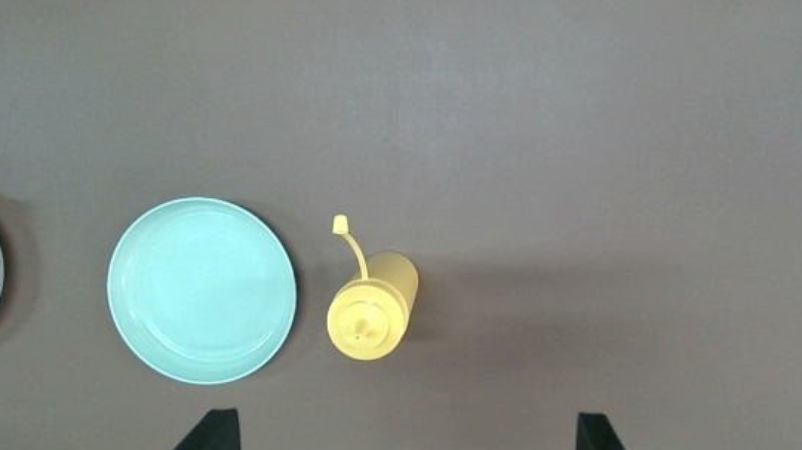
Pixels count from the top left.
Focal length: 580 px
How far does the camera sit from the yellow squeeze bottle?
Close to 437 mm.

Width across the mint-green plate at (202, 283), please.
It's about 197 mm across.

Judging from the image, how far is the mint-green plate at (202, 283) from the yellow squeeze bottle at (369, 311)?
roughly 265 mm

